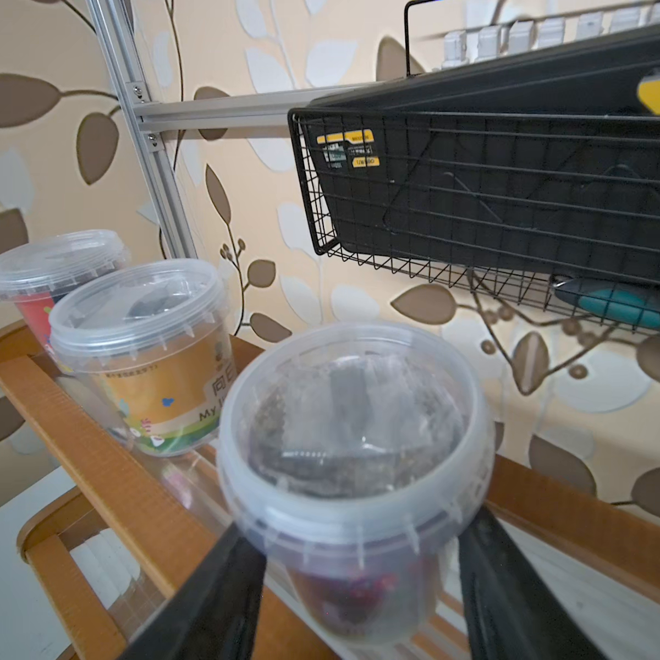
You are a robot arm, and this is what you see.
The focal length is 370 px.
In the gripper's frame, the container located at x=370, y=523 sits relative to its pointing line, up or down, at 2.1 centimetres up.
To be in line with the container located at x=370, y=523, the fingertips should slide 0.3 centimetres to the right.
